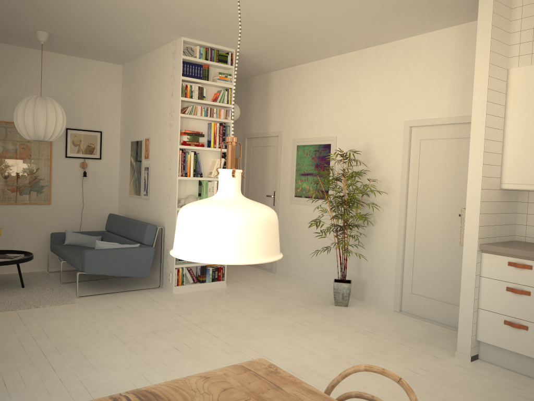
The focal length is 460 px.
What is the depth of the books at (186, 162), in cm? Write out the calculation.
Edges: (187, 151), (186, 176)
Real size ~ 28.7 cm
Size in the image = sqrt((187 - 186)**2 + (176 - 151)**2) = 25 px
Distance from the camera = focal length * real size / size in the image = 460 * 28.7 / 25 = 528.1 cm
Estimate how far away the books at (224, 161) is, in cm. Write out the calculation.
Edges: (224, 152), (224, 168)
Real size ~ 19.4 cm
Size in the image = 168 - 152 = 16 px
Distance from the camera = focal length * real size / size in the image = 460 * 19.4 / 16 = 557.8 cm
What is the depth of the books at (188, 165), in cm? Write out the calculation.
Edges: (190, 151), (187, 177)
Real size ~ 30.7 cm
Size in the image = sqrt((190 - 187)**2 + (177 - 151)**2) = 26 px
Distance from the camera = focal length * real size / size in the image = 460 * 30.7 / 26 = 543.2 cm
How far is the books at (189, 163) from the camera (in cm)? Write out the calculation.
Edges: (189, 152), (188, 177)
Real size ~ 28.6 cm
Size in the image = sqrt((189 - 188)**2 + (177 - 152)**2) = 25 px
Distance from the camera = focal length * real size / size in the image = 460 * 28.6 / 25 = 526.2 cm
